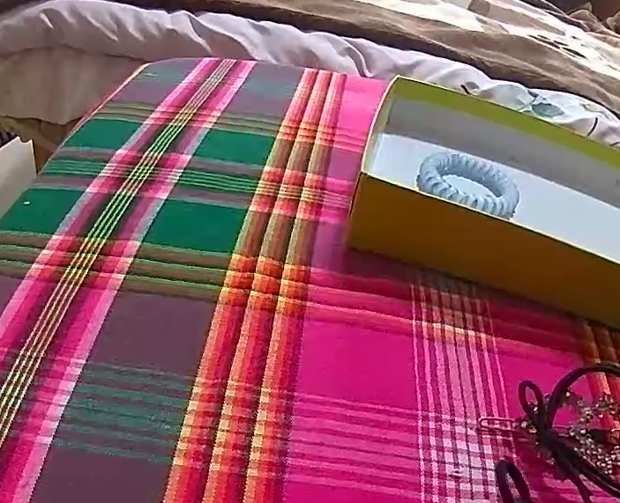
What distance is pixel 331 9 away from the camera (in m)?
0.78

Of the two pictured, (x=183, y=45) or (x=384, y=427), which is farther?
(x=183, y=45)

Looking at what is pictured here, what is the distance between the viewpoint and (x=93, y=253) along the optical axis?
0.20 metres

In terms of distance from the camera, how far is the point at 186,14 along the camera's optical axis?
64.2cm

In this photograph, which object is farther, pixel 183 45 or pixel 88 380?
pixel 183 45

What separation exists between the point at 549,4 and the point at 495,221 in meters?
2.02

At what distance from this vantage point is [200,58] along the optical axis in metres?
0.40

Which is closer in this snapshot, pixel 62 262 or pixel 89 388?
pixel 89 388

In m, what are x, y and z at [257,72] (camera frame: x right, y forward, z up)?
(-0.040, 0.383, 0.133)

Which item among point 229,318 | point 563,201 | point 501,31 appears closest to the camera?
point 229,318

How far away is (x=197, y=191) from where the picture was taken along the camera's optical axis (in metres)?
0.24

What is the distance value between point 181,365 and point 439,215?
106mm

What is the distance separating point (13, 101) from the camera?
2.118 ft

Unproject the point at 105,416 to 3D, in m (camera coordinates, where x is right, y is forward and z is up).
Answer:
(-0.060, 0.143, -0.044)

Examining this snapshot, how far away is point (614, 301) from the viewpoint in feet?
0.66

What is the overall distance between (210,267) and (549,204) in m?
0.19

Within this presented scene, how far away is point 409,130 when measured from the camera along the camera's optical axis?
0.32 meters

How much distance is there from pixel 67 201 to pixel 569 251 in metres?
0.21

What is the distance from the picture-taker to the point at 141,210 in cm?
22.6

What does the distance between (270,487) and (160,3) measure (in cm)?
68.5

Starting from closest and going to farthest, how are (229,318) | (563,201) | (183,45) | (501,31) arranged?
(229,318)
(563,201)
(183,45)
(501,31)

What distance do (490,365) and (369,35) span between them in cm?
62.0

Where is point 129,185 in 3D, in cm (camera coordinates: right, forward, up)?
(-8.2, 24.1, 3.4)
